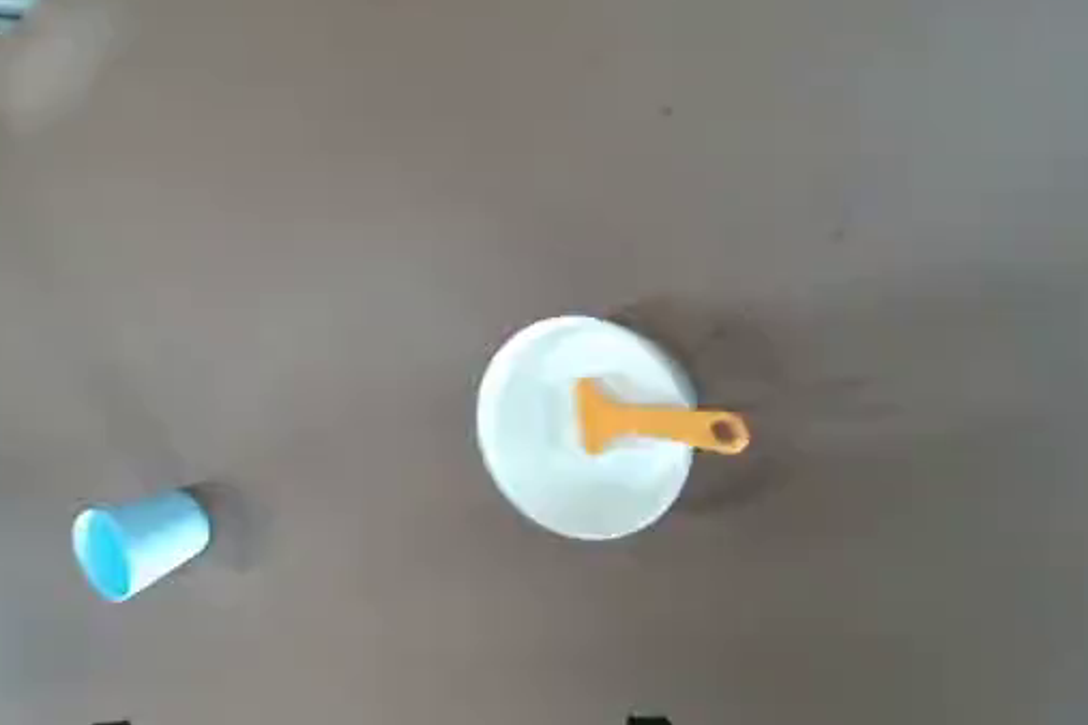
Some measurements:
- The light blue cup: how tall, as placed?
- Around 8.7 cm
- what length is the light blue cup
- Around 10.2 cm
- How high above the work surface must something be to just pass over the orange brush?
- Around 5.6 cm
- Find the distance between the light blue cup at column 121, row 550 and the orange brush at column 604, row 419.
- Around 39.1 cm
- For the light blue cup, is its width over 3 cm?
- Yes
